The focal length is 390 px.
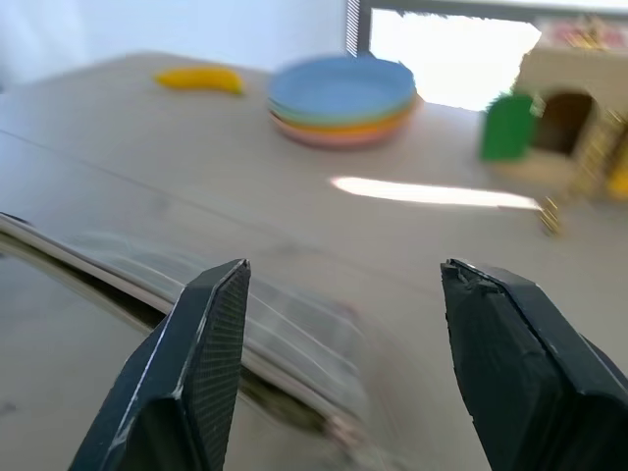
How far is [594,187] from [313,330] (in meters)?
0.309

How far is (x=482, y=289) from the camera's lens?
79 millimetres

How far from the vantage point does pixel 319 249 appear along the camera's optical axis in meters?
0.318

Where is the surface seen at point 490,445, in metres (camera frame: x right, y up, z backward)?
(0.034, -0.040, -0.072)

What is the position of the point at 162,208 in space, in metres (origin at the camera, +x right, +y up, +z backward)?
(-0.143, 0.025, -0.372)

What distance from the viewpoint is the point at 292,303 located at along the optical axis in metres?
0.273

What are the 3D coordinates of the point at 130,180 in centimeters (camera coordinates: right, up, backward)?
(-19.5, 5.9, -41.6)

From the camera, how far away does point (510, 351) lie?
0.217ft

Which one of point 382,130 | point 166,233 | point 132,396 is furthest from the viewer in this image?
point 382,130

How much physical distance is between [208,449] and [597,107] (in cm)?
42.7

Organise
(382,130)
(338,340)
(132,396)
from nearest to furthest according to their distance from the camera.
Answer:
1. (132,396)
2. (338,340)
3. (382,130)

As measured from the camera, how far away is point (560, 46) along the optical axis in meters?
0.343

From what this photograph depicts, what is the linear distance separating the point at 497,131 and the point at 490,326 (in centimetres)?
39.1

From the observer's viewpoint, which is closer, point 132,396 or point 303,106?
point 132,396

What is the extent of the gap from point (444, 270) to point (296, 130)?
1.272 feet

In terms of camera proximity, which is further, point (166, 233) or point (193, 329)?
point (166, 233)

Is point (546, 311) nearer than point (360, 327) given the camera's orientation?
Yes

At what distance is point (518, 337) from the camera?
6.6 centimetres

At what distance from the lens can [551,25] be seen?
1.120 ft

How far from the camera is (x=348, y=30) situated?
84.2 centimetres

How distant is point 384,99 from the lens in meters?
0.452

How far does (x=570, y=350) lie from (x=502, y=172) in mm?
377

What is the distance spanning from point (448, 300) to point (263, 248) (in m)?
0.235
